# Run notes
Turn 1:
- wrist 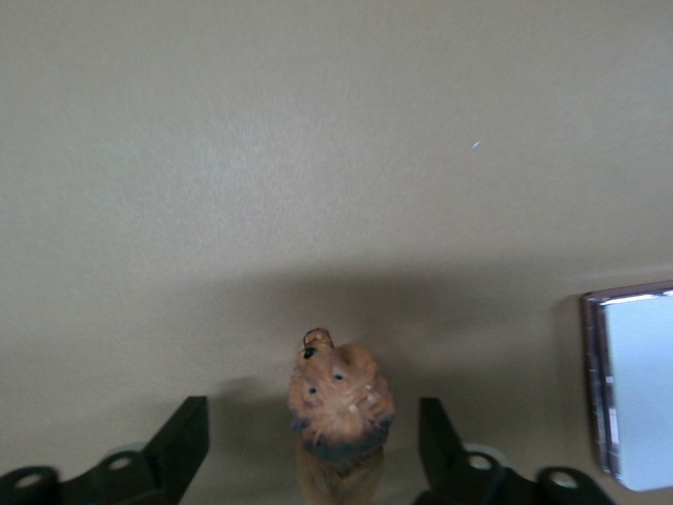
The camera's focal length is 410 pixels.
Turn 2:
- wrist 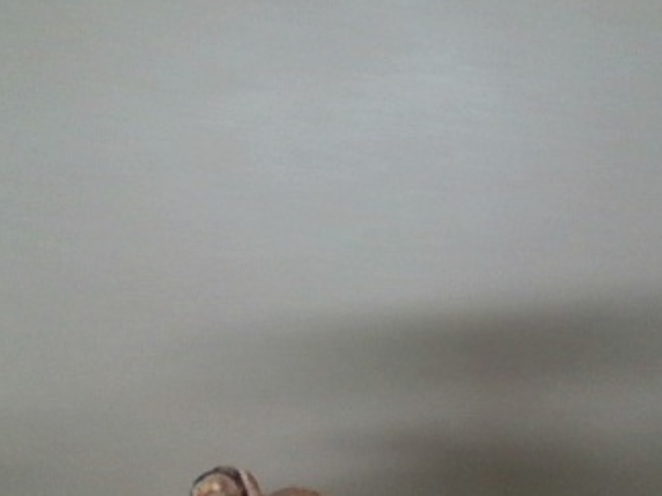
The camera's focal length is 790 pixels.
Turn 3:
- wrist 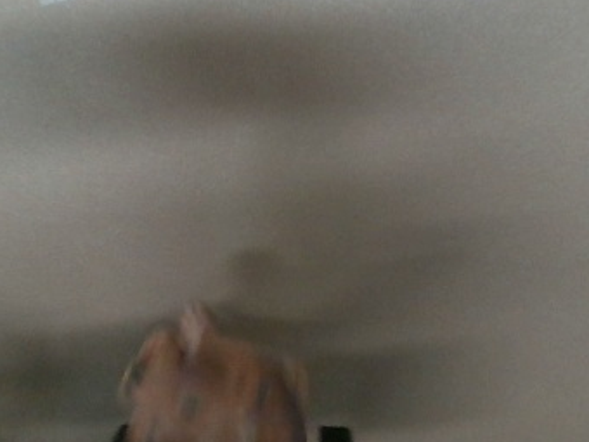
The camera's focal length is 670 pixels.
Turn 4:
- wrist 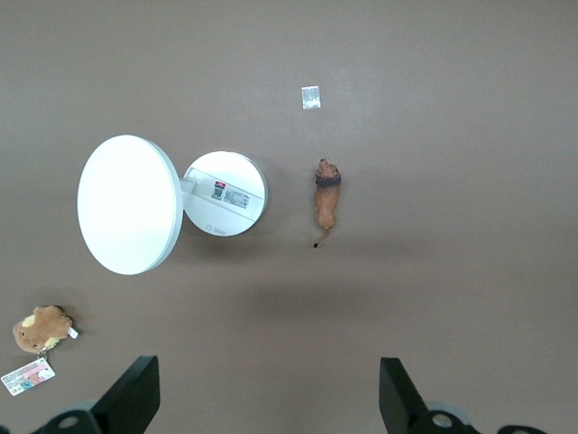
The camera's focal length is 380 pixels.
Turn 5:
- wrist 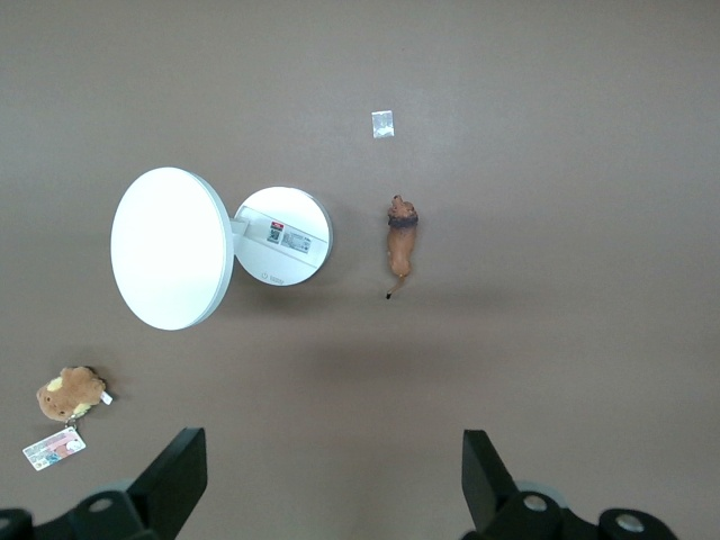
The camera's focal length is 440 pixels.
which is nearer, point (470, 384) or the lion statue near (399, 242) lion statue near (399, 242)
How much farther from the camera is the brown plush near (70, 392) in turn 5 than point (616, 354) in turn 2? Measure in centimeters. 28.8
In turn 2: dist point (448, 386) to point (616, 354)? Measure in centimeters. 6.2
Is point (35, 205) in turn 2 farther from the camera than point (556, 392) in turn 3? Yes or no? Yes
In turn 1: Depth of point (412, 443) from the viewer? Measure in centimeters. 18.5
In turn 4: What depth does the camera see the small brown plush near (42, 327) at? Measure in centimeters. 57.5
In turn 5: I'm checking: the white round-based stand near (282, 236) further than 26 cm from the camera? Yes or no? Yes
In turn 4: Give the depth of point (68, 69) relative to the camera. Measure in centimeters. 54.0
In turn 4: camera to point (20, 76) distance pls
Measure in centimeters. 54.7
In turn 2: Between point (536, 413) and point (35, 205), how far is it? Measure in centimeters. 20.8
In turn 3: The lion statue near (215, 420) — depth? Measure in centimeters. 12.7
